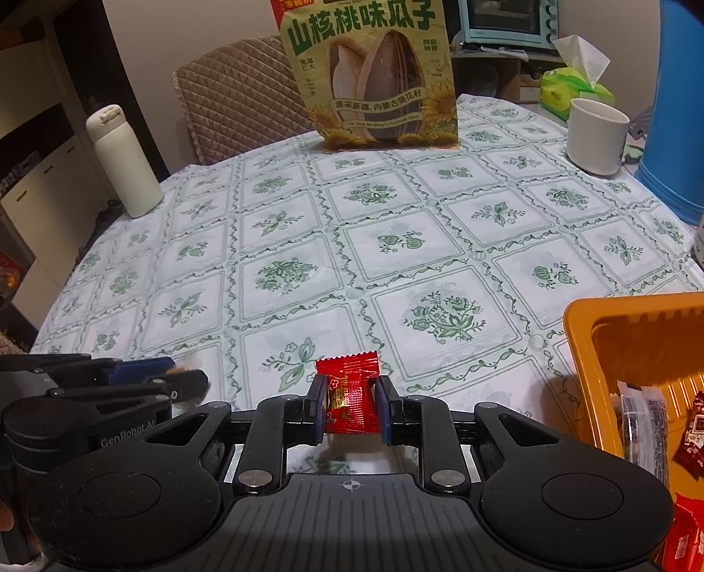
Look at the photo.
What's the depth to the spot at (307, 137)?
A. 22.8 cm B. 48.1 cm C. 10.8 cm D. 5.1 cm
B.
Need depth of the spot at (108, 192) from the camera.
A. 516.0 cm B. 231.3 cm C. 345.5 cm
B.
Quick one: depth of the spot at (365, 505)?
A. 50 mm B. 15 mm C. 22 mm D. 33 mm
A.
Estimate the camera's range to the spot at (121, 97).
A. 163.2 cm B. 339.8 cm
A.
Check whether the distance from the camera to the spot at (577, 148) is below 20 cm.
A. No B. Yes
A.
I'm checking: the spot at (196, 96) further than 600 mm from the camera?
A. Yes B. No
A.
